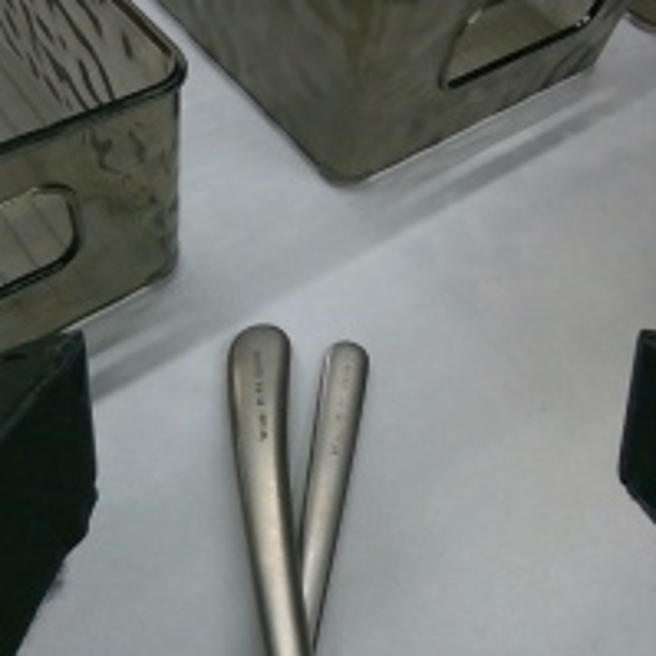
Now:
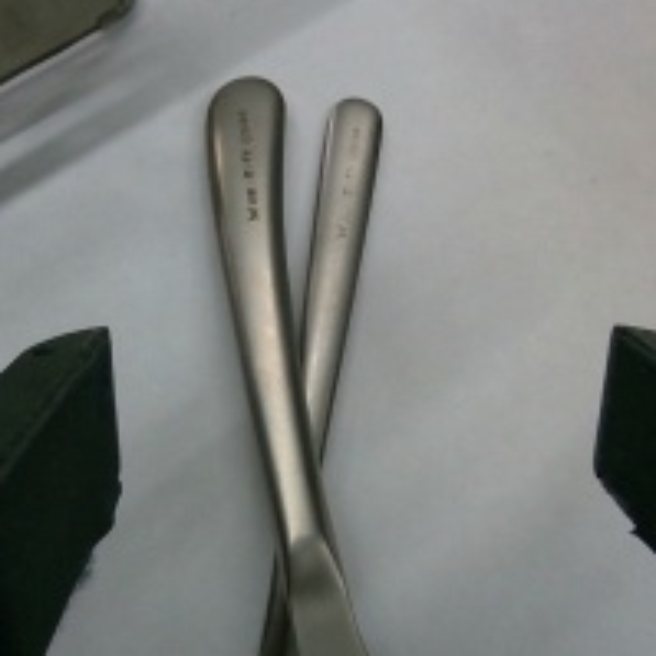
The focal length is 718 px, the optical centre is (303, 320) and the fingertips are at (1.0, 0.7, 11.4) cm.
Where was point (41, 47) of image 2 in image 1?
[102, 299]
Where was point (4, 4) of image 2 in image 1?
[81, 273]
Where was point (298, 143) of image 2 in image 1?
[300, 377]
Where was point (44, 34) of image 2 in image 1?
[106, 290]
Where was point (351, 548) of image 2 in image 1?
out of view
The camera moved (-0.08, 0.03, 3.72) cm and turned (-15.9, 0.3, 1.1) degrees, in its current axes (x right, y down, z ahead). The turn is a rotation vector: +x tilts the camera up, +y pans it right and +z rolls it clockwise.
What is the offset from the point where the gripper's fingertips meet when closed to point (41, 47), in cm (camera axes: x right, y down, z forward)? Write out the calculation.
In image 1: (102, 299)
Lens distortion: small
With the camera's turn undone = (102, 299) rotated by (15.9, -0.3, -1.1) degrees = (86, 97)
Parallax in y = 97 - 47 = 50 px
Pixels from centre = 97 - 320 = -223 px
Depth = (focal length × move down - pixels from centre × move ahead) / parallax = (718 × 0.03 - (-223) × 3.72) / 50 = (21.54 - (-829.56)) / 50 = 851.1 / 50 = 17.0 cm
Right of the camera = (x - centre x) × depth / focal length = (41 - 303) × 17.0 / 718 = -6.2 cm
Down from the camera = (y - centre y) × depth / focal length = (47 - 320) × 17.0 / 718 = -6.5 cm
From the fingertips = (right, down, depth) - fingertips = (-6.2, -6.5, 17.0) - (1.0, 0.7, 11.4) = (-7.2, -7.2, 5.6) cm
Between the fingers? no
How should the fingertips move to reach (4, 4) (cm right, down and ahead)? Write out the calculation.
In image 1: (81, 273)
Lens distortion: small
With the camera's turn undone = (81, 273) rotated by (15.9, -0.3, -1.1) degrees = (61, 68)
Parallax in y = 68 - 4 = 64 px
Pixels from centre = 68 - 320 = -252 px
Depth = (focal length × move down - pixels from centre × move ahead) / parallax = (718 × 0.03 - (-252) × 3.72) / 64 = (21.54 - (-937.44)) / 64 = 958.98 / 64 = 15.0 cm
Right of the camera = (x - centre x) × depth / focal length = (4 - 303) × 15.0 / 718 = -6.2 cm
Down from the camera = (y - centre y) × depth / focal length = (4 - 320) × 15.0 / 718 = -6.6 cm
From the fingertips = (right, down, depth) - fingertips = (-6.2, -6.6, 15.0) - (1.0, 0.7, 11.4) = (-7.2, -7.3, 3.6) cm
Between the fingers? no
